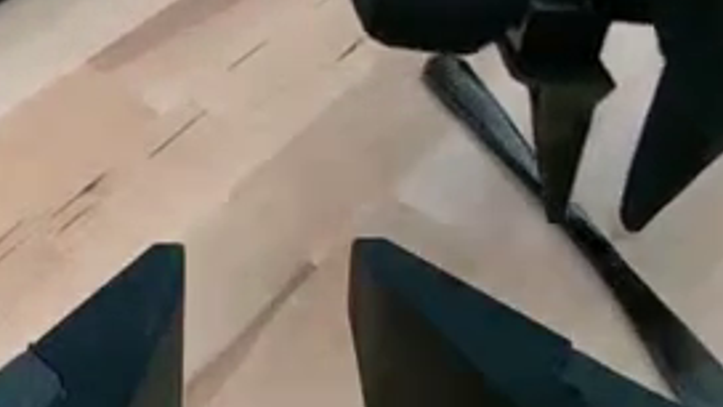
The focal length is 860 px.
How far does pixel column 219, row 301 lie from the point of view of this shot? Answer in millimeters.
Pixel column 219, row 301 has a depth from the camera of 292 millimeters.
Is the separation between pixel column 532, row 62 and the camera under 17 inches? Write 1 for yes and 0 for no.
1
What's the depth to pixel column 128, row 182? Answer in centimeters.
The distance between the lens and pixel column 128, row 182 is 31.4 centimeters.
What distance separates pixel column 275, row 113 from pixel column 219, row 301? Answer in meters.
The Euclidean distance from pixel column 275, row 113 to pixel column 219, row 301 measures 0.091 meters.
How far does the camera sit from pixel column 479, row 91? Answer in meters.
Relative to the camera, pixel column 479, row 91 sits at a depth of 0.377 meters.
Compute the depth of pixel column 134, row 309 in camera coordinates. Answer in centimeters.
In this image, the depth of pixel column 134, row 309 is roughly 8.2 centimeters.
